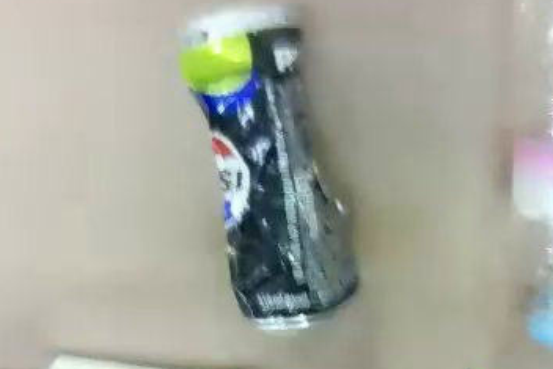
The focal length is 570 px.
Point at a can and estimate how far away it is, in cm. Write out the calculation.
Location: (269, 184)
Edge pixels: (232, 6), (308, 326)
Apparent size = √((308 − 232)² + (326 − 6)²) = 329 px
Real size ≈ 13.3 cm
Distance = focal length × real size ÷ apparent size = 570 × 13.3 ÷ 329 = 23.0 cm
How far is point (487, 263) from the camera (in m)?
0.280
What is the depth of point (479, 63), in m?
0.254
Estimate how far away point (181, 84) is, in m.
0.264
